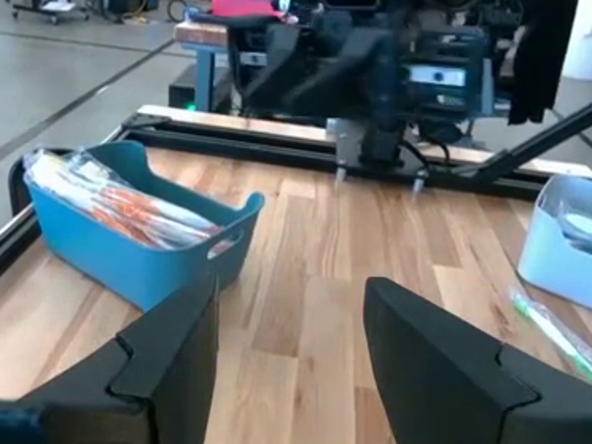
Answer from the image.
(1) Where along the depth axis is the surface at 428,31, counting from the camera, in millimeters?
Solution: 313 millimeters
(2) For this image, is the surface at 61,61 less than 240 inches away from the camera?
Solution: yes
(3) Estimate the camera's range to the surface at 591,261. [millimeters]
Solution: 507 millimeters
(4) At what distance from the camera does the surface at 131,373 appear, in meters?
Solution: 0.063 meters
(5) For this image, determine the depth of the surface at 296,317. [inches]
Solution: 18.0 inches
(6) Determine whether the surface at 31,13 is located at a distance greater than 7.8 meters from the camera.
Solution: no
